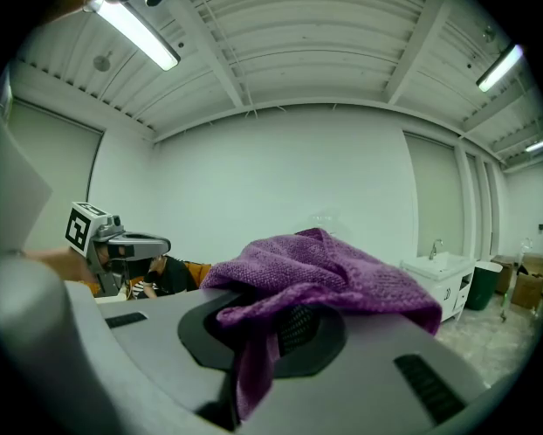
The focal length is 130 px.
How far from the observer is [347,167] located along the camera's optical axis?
1.344 m

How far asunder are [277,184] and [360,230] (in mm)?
1063

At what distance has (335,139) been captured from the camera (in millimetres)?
1386

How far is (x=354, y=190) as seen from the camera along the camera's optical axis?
1317 millimetres

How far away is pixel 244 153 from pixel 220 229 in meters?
1.039

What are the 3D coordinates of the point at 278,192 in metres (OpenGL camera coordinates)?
(0.075, 0.285, -1.489)

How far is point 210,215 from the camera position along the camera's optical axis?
1.649 metres

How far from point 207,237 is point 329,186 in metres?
1.636

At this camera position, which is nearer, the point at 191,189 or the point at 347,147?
the point at 347,147

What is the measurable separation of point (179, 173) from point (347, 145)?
2.481 meters

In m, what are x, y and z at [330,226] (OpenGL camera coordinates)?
(0.485, -0.076, -1.033)

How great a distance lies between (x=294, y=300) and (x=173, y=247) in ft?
7.572

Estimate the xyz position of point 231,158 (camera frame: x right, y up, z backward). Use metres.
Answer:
(-0.535, 0.794, -1.643)

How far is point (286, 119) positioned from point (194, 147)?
150.0 cm

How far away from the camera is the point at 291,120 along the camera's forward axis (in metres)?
1.510

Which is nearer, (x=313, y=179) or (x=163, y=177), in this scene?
(x=313, y=179)

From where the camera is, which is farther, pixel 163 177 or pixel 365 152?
pixel 163 177

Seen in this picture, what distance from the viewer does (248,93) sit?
1.244 meters

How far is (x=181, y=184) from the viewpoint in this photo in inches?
70.80

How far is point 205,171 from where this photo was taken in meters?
1.718

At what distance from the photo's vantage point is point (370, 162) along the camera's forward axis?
129.1cm
